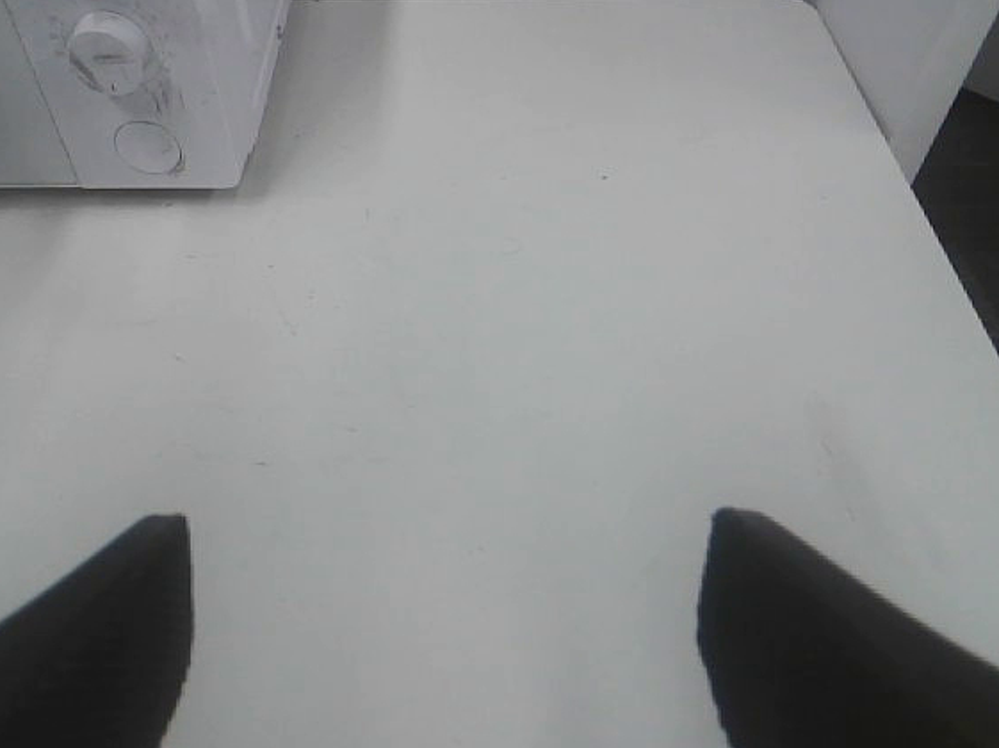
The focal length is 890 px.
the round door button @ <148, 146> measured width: 35 mm
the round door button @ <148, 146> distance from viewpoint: 495 mm
